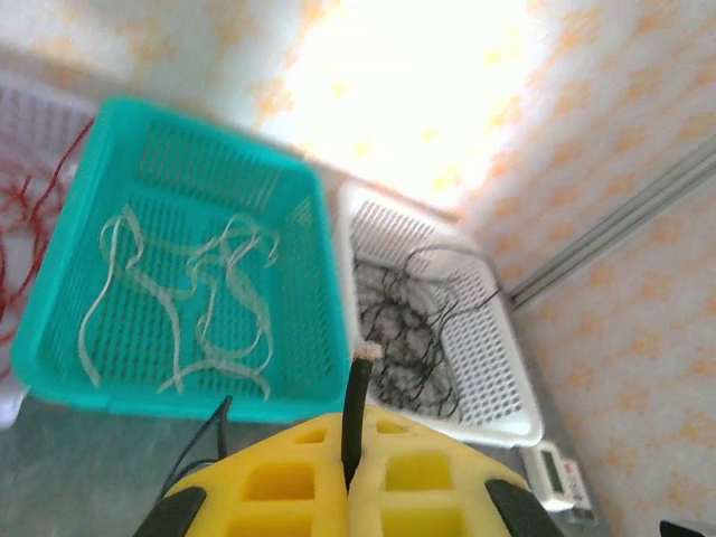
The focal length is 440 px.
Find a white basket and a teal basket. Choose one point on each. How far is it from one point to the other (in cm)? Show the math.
White basket: at (378, 229), depth ~ 67.4 cm
Teal basket: at (185, 173), depth ~ 55.0 cm
Difference in the image plane ~ 25.7 cm
Depth difference = 67.4 - 55.0 = 12.4 cm
Distance = sqrt(difference in the image plane**2 + depth difference**2) = sqrt(25.7**2 + 12.4**2) = 28.5 cm
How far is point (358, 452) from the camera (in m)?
0.071
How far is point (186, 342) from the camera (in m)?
0.454
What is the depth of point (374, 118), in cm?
57.9
